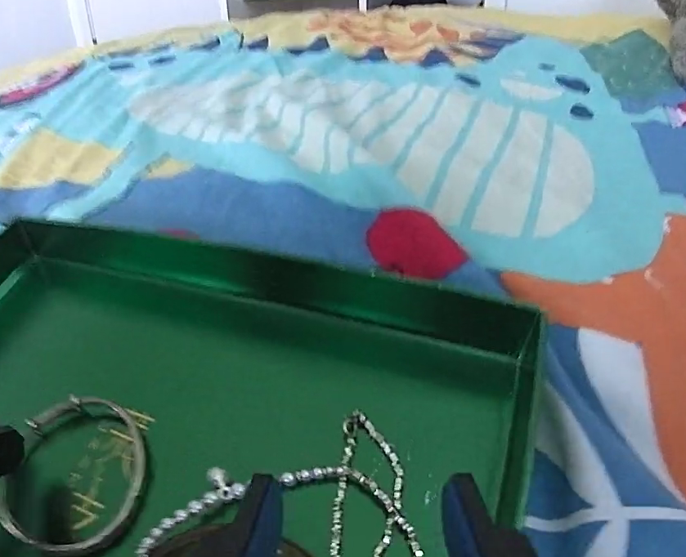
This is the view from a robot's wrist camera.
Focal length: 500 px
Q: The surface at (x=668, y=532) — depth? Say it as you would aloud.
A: five inches
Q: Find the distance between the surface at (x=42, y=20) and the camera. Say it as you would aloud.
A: seventy inches
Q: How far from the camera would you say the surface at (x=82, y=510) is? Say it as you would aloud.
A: six inches
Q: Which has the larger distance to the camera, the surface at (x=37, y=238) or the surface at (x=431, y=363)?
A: the surface at (x=37, y=238)
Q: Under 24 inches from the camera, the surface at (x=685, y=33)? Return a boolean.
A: true
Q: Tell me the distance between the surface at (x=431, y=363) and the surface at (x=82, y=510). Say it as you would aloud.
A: six inches
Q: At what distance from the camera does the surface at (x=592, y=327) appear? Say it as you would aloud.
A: eight inches
